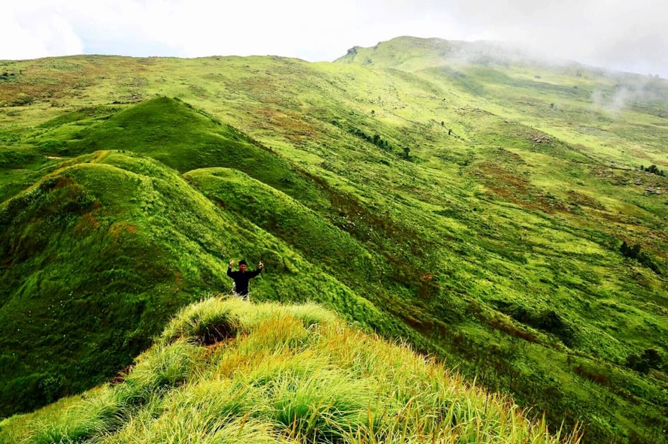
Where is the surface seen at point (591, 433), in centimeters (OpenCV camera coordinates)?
(1439, 1180, 1969)

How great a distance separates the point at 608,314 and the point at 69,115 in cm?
8136

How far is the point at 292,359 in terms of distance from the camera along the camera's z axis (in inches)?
227

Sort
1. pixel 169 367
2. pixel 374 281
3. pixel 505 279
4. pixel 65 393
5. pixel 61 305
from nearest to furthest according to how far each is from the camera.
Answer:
pixel 169 367
pixel 65 393
pixel 61 305
pixel 374 281
pixel 505 279

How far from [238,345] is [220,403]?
2479 mm

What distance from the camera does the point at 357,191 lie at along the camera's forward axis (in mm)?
54800

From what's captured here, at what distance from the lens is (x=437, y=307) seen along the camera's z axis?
30.6 m

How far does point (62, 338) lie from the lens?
1273cm

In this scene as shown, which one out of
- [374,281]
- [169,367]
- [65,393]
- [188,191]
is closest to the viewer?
[169,367]

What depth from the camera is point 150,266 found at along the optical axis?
1504 cm

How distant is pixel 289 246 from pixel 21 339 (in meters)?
15.8

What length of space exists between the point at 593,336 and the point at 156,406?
41.7 meters

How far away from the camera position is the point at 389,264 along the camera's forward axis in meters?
34.2

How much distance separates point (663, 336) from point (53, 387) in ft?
172

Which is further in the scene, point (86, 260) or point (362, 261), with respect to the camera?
point (362, 261)

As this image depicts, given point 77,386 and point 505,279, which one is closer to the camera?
point 77,386

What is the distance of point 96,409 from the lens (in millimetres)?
6404

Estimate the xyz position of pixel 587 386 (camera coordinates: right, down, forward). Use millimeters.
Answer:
(17369, 11294, 24282)

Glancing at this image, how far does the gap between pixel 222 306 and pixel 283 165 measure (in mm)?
36601

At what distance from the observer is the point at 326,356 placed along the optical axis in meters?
6.23

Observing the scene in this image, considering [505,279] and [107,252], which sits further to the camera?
[505,279]

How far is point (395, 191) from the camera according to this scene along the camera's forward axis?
6958 cm

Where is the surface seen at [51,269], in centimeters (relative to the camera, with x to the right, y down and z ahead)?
(-1115, 189, 1510)
